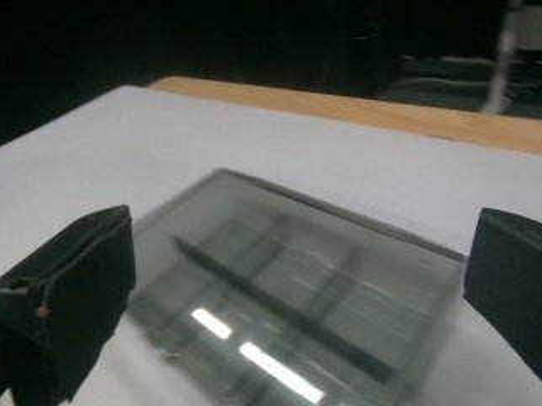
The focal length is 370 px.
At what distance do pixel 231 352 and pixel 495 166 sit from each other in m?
0.246

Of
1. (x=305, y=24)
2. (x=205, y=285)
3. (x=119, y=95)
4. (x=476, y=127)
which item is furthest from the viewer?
(x=305, y=24)

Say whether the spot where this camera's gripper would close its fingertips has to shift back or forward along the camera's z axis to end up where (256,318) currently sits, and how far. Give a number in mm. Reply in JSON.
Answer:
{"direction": "forward", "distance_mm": 115}

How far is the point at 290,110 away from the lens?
46.5 cm

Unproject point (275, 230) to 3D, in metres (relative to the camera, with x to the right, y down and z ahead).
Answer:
(0.003, 0.022, 0.287)

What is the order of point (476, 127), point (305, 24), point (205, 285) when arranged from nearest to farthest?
point (205, 285) < point (476, 127) < point (305, 24)

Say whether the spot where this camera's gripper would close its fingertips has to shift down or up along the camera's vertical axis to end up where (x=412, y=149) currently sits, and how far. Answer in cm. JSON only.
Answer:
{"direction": "up", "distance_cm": 5.5}

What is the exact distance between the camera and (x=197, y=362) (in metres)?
0.212

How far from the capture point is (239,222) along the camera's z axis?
0.992 feet

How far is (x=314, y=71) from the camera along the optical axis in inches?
47.29

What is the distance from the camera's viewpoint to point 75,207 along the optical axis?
1.214 feet

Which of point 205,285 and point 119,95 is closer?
point 205,285

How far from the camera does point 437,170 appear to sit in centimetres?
30.5

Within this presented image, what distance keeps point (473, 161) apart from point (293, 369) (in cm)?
22.4

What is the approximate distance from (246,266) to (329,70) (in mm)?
1114

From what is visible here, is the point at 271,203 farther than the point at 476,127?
No

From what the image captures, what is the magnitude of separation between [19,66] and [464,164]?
0.756 metres

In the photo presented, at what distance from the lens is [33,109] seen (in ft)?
2.291

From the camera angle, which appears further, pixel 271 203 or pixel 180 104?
pixel 180 104

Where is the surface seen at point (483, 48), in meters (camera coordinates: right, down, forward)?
(0.736, -0.538, 1.285)

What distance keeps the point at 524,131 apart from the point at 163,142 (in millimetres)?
377

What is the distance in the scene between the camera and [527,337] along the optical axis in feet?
0.244

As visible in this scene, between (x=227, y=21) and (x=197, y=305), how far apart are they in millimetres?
879

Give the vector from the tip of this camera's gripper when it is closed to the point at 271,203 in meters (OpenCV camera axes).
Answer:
(-0.006, -0.006, 0.202)

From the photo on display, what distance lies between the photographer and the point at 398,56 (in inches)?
53.37

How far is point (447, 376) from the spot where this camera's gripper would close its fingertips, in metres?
0.132

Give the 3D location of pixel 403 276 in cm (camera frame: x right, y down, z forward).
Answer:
(8.3, 4.6, 23.2)
